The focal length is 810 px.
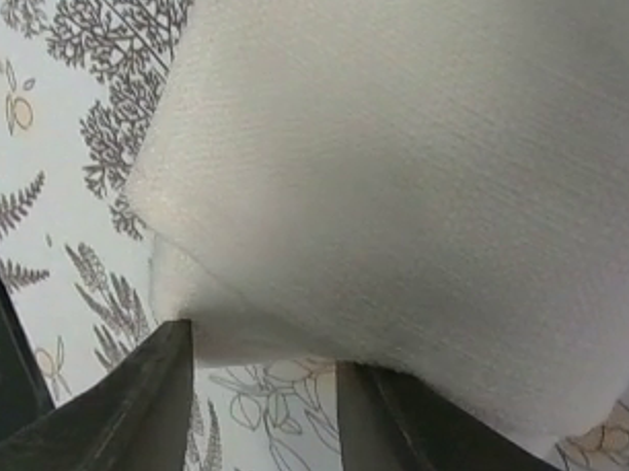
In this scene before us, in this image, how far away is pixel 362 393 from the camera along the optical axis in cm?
11.5

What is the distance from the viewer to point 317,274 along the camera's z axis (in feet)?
0.401

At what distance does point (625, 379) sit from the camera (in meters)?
0.126

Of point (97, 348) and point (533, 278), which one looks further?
point (97, 348)

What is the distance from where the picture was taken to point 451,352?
0.391 feet

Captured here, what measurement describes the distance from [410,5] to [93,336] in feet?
0.458

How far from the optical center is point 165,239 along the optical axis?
0.133m

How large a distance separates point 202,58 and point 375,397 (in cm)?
5.5

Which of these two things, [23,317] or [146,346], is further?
[23,317]

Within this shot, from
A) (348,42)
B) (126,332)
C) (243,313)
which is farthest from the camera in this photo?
(126,332)

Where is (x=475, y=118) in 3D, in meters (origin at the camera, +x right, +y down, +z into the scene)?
(0.021, -0.015, 0.105)

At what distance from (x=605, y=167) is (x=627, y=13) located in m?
0.019

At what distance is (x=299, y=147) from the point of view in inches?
4.55

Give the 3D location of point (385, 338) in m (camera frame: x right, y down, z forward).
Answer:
(0.010, 0.015, 0.122)

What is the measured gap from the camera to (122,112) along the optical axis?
17.8cm

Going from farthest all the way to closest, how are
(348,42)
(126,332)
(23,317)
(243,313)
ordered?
1. (23,317)
2. (126,332)
3. (243,313)
4. (348,42)

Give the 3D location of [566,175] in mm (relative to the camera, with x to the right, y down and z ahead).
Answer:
(32, -8, 104)

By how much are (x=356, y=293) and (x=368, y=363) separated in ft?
0.035

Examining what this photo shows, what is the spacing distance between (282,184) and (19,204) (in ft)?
0.384

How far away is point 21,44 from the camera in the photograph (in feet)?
0.621

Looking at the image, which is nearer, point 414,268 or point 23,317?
point 414,268

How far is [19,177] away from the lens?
8.11 inches
